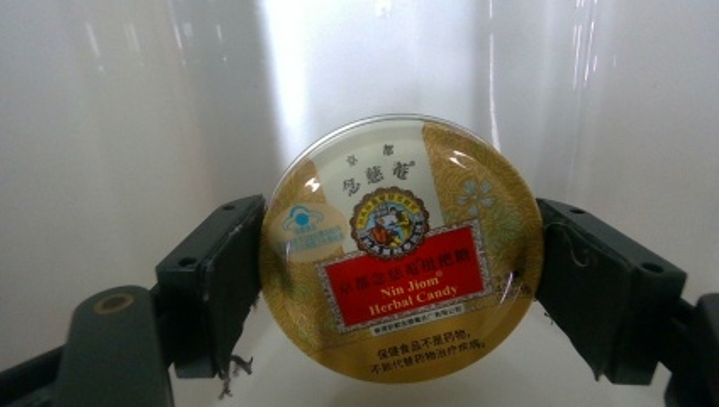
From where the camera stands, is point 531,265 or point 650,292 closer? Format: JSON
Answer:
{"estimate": "point 650,292"}
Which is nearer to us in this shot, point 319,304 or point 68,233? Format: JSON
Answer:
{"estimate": "point 319,304"}
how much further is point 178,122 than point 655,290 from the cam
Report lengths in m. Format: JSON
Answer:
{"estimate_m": 0.080}
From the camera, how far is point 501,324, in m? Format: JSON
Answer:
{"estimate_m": 0.090}
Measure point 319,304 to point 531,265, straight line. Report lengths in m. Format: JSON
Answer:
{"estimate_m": 0.052}
